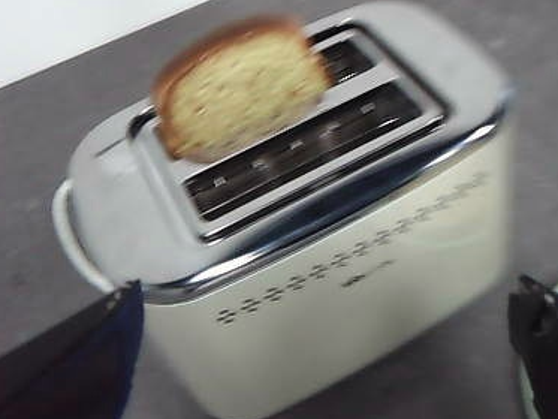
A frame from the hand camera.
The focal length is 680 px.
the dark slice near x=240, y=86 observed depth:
39.1 centimetres
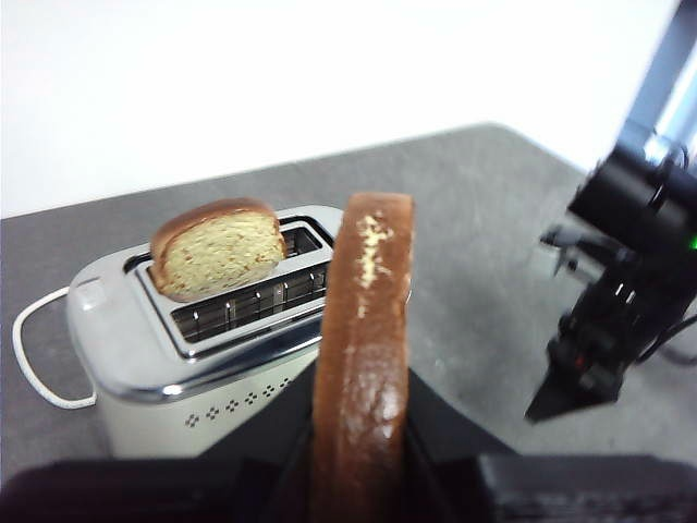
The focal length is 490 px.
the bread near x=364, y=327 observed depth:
9.0 centimetres
